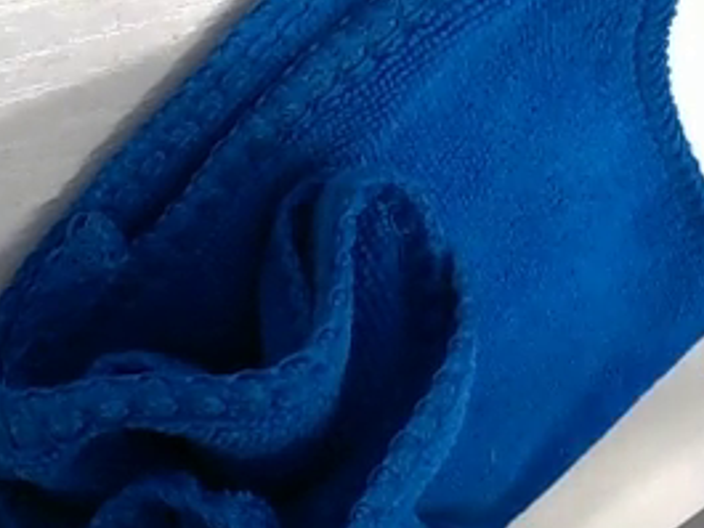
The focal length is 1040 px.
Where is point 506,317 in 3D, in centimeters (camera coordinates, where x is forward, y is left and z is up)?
(17.4, -2.5, -0.9)

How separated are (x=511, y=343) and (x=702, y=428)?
0.532 feet

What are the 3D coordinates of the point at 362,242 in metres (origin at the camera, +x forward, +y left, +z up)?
(0.125, -0.001, 0.002)

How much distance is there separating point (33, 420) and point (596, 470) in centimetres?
20.2

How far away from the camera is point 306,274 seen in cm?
12.2

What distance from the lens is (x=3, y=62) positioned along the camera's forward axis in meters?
0.099

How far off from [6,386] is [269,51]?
47 millimetres

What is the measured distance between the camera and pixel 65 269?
11.1 centimetres

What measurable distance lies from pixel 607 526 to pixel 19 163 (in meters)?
0.249

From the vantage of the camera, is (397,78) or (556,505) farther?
(556,505)

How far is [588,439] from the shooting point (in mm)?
214

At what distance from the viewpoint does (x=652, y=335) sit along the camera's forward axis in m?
0.209

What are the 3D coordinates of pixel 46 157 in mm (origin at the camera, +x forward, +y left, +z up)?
(108, 32, 11)

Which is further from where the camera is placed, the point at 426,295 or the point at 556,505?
the point at 556,505

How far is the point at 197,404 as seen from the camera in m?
0.107

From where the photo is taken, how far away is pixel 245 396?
109 millimetres

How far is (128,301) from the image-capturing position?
0.118 meters

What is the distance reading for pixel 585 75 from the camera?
15.4cm

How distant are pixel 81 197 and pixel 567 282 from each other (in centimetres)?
9.6

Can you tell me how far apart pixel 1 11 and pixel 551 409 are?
0.135m
